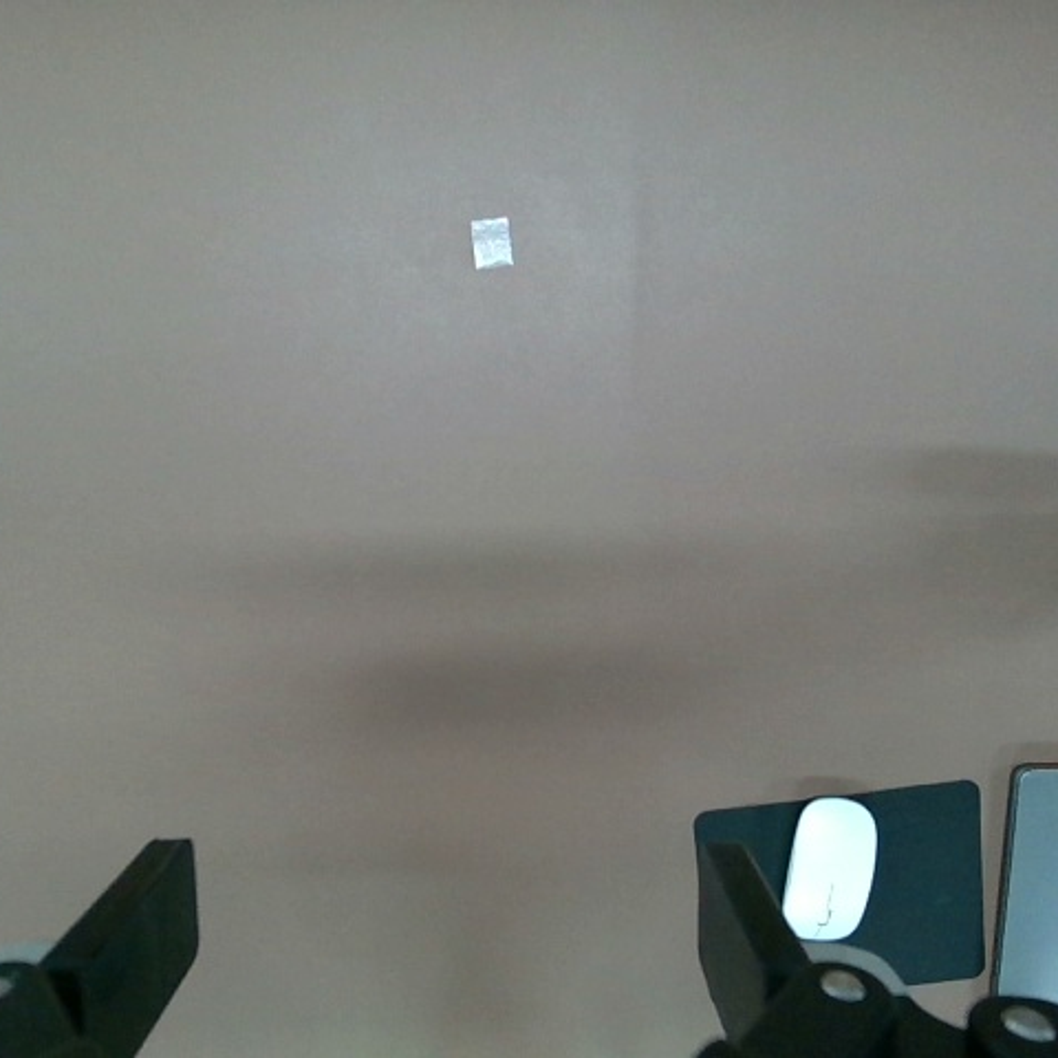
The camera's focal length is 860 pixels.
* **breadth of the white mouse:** 0.061 meters
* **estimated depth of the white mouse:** 0.610 meters
